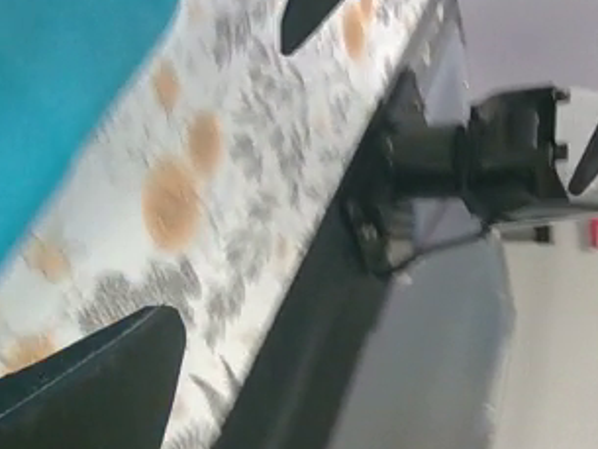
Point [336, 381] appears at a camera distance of 0.53 metres.
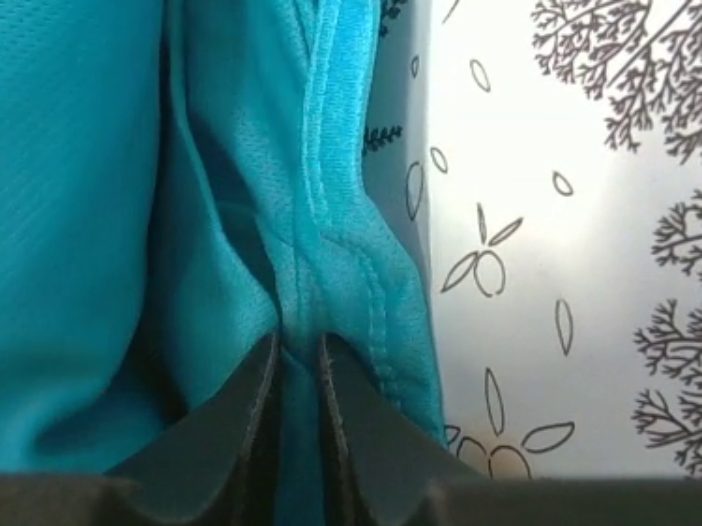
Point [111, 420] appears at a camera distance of 0.14 metres.
